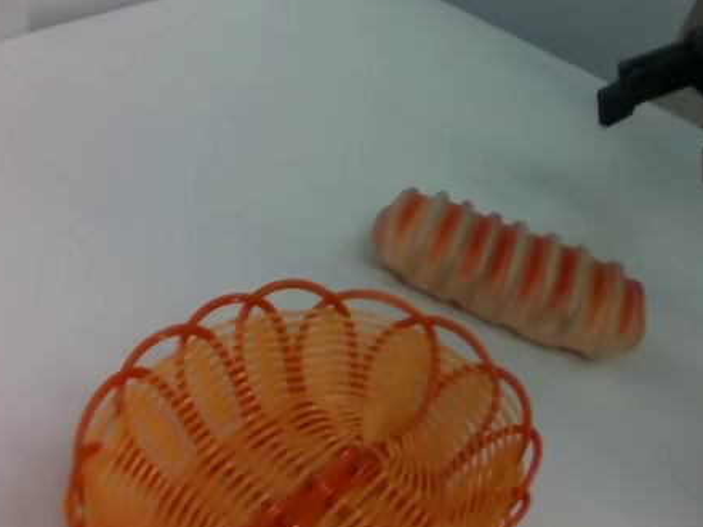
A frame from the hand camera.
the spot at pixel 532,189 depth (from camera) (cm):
60.4
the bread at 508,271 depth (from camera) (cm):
45.7
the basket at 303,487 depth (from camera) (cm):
33.9
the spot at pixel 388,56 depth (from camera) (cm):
70.8
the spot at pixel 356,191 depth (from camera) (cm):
53.7
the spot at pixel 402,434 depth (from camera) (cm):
36.8
